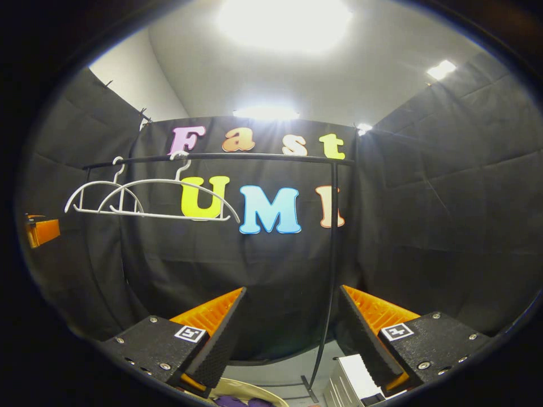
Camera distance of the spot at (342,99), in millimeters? Approx. 2083 mm.
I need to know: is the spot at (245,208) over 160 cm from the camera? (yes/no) No.
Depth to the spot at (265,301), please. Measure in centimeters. Approx. 84.9 cm.
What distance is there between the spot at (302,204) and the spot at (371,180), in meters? Approx. 0.459 m.
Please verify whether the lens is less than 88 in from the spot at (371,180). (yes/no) Yes.
